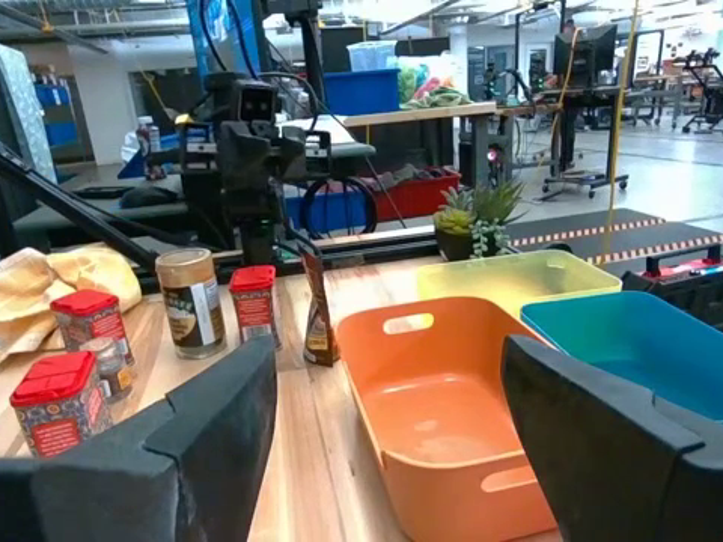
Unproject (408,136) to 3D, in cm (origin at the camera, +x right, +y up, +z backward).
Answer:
(26.3, 75.1, -273.4)

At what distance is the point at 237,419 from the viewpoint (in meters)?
0.080

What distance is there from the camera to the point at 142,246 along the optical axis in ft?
2.366

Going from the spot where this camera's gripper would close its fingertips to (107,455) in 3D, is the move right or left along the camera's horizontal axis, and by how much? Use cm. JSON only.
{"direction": "left", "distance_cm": 3.8}

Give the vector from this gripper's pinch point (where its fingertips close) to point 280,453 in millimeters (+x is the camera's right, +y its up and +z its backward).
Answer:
(-71, -124, -271)

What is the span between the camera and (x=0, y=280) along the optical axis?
0.627 metres

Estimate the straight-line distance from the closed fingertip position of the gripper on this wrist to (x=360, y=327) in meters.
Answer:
0.319

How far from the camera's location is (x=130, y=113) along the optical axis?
12.943ft

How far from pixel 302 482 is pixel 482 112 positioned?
85.88 inches

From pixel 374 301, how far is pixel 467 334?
21.7 cm

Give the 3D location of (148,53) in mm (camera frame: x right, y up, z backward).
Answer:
(-1719, 1755, -3874)

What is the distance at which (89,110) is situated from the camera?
12.503 feet

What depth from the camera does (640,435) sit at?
6.6 centimetres

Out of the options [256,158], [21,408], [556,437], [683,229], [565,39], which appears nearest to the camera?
[556,437]

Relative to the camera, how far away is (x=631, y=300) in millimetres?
458

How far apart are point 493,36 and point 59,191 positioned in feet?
14.509

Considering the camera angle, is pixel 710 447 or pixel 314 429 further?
pixel 314 429

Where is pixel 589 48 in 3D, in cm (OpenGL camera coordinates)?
(189.0, 184.2, -408.0)

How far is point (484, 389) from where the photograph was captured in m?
0.439

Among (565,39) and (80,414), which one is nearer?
(80,414)

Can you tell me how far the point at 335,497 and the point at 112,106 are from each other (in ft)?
14.182

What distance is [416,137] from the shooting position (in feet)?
9.059

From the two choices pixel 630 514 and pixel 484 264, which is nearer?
pixel 630 514

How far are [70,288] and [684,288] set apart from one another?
2.015 meters

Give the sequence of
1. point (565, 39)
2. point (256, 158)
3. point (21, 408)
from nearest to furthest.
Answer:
point (21, 408), point (256, 158), point (565, 39)

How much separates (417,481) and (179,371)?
0.338m

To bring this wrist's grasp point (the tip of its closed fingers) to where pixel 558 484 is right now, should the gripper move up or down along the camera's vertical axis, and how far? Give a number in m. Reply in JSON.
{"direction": "down", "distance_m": 0.019}
